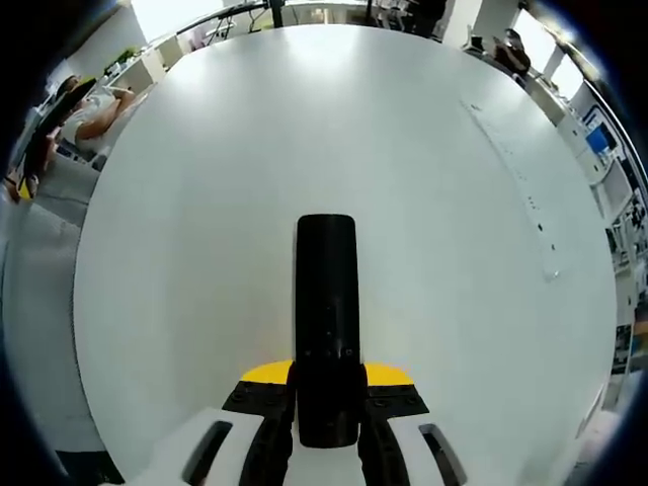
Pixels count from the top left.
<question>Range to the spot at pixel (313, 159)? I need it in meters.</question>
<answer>0.17 meters</answer>
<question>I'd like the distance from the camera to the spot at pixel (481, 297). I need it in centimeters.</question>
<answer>14 centimeters</answer>
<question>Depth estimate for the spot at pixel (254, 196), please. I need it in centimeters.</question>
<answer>16 centimeters</answer>
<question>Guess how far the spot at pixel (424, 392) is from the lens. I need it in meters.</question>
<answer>0.12 meters</answer>
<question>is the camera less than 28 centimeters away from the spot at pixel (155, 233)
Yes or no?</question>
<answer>Yes</answer>
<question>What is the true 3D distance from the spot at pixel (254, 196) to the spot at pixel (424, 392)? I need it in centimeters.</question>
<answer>20 centimeters</answer>
